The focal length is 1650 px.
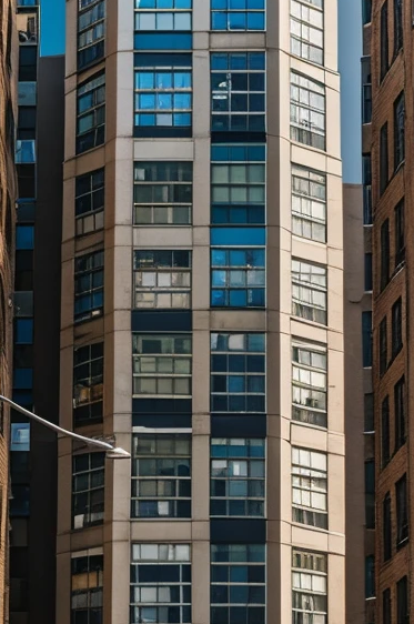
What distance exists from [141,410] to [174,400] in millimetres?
1419

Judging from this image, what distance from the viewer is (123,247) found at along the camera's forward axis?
68.8m

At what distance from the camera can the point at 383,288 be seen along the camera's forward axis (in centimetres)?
7077

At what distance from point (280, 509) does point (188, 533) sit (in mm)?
3813

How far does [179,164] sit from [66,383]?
1038 centimetres

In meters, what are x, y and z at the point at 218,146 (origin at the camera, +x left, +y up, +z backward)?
(-0.46, 6.98, -69.74)

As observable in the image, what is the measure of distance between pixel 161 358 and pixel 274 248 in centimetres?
660

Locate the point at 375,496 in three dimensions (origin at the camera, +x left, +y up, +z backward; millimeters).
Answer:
(-7419, -8126, -72469)

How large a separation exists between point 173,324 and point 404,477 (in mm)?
11495

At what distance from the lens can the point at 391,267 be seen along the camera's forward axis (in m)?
69.2

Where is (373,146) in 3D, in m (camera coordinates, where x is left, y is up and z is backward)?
(-7.52, 7.50, -75.05)

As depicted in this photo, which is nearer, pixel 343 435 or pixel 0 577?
pixel 0 577

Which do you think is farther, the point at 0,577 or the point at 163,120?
the point at 163,120

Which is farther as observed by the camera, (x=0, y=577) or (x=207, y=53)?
(x=207, y=53)

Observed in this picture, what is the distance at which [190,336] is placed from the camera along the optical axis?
67.8m

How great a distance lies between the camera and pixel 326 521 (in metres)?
68.2

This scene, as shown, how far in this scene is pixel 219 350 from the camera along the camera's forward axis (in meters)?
67.6

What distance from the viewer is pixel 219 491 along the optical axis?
66.2 m

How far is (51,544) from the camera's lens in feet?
259

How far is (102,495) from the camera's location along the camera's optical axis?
66.8 m

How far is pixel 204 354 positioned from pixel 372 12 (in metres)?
20.4
